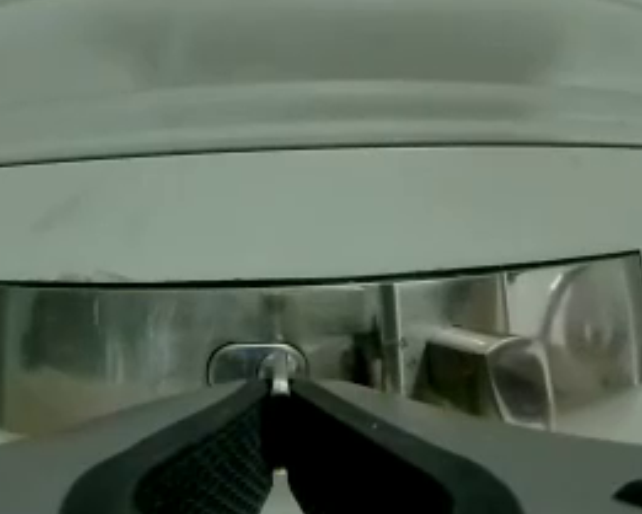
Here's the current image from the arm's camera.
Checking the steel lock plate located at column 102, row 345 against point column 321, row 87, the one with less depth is the steel lock plate located at column 102, row 345.
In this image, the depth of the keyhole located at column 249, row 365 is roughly 141 millimeters.
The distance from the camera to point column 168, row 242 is 144 millimeters.
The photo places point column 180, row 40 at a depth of 141 millimeters.
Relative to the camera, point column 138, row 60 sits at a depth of 140 millimeters.
